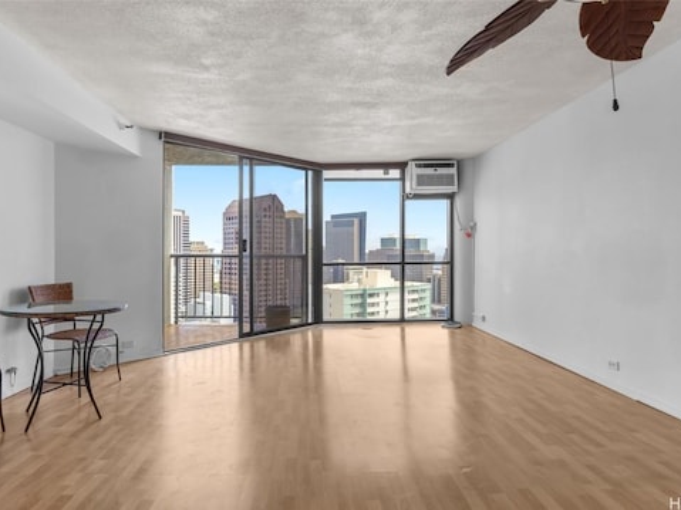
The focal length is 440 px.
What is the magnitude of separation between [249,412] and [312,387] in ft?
2.36

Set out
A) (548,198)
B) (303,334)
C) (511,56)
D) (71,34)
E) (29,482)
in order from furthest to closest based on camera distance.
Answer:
(303,334)
(548,198)
(511,56)
(71,34)
(29,482)

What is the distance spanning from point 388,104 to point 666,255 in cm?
235

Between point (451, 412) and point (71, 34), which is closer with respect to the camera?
point (71, 34)

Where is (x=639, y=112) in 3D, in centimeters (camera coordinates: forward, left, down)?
(337, -216, -103)

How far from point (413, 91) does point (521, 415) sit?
254 centimetres

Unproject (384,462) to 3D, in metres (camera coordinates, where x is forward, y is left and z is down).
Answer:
(2.32, -0.22, 1.08)

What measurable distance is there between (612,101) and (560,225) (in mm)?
1195

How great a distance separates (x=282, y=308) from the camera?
605 centimetres

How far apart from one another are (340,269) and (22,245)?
4.20 m

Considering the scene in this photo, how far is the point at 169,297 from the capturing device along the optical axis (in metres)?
6.48

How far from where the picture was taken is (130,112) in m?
3.94

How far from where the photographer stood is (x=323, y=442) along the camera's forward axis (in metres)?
2.56

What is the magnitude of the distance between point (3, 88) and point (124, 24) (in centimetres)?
90

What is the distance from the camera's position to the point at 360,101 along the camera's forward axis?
3.84 meters

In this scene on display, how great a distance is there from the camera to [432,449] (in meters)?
2.49

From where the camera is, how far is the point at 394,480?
2142mm

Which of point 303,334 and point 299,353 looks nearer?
point 299,353

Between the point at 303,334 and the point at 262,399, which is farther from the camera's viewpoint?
the point at 303,334

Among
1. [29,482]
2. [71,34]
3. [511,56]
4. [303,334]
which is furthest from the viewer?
[303,334]

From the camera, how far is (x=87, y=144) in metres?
3.90

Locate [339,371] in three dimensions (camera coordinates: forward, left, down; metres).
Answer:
(4.11, 0.02, 1.08)

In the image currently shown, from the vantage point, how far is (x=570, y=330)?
4.23 metres
